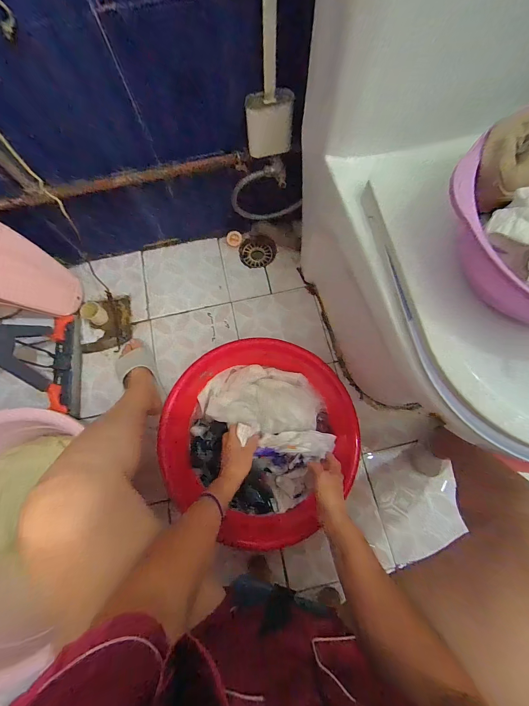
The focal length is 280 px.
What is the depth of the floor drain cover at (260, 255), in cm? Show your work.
Opposite edges: (240, 255), (276, 255)
Physical span ≈ 11.4 cm
Span in pixels = 276 - 240 = 36 px
Distance = focal length · physical span / span in pixels = 280 · 11.4 / 36 = 88.7 cm
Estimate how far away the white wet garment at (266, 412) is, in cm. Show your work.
Opposite edges: (197, 397), (322, 409)
Physical span ≈ 28.3 cm
Span in pixels = √((322 - 197)² + (409 - 397)²) = 126 px
Distance = focal length · physical span / span in pixels = 280 · 28.3 / 126 = 62.9 cm
